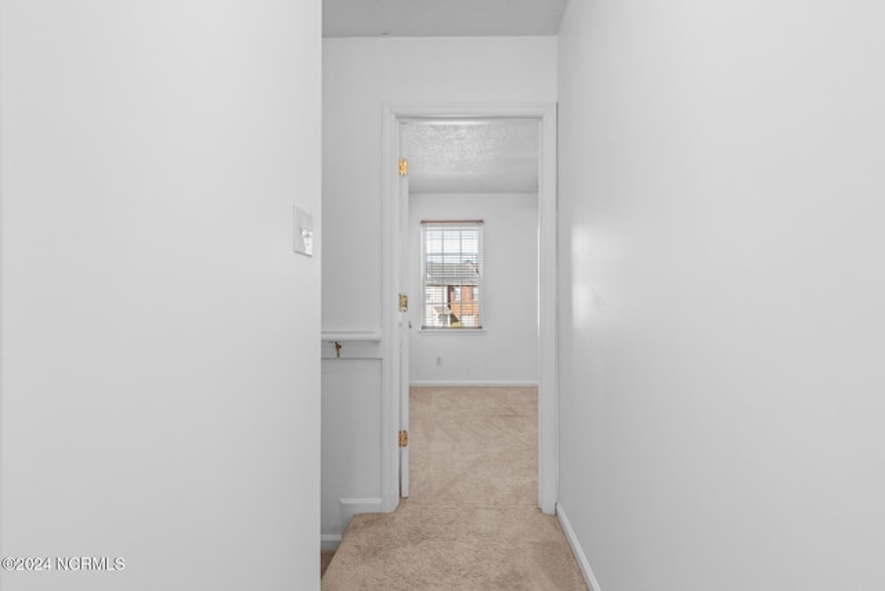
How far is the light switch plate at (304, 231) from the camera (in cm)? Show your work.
Edge pixels: (303, 209), (303, 255)
True span: about 12.2 cm
Apparent span = 255 - 209 = 46 px
Focal length: about 540 px
Distance from the camera = focal length * true span / apparent span = 540 * 12.2 / 46 = 143.2 cm
